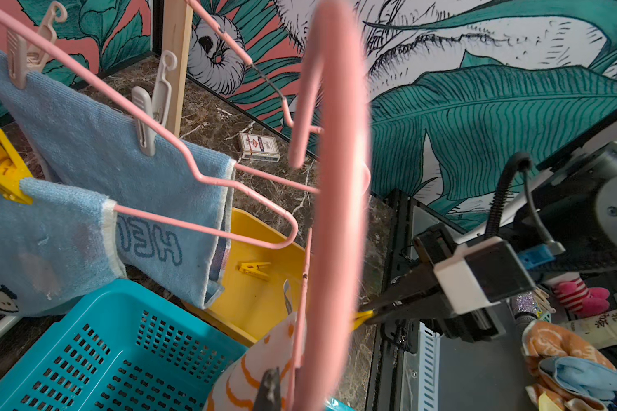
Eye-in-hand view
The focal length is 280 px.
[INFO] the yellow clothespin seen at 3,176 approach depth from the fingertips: 9 centimetres.
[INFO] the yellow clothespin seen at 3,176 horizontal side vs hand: Left.
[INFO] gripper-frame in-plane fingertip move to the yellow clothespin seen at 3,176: Left 16 centimetres / up 4 centimetres.
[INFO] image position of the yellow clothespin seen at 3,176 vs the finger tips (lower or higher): Higher.
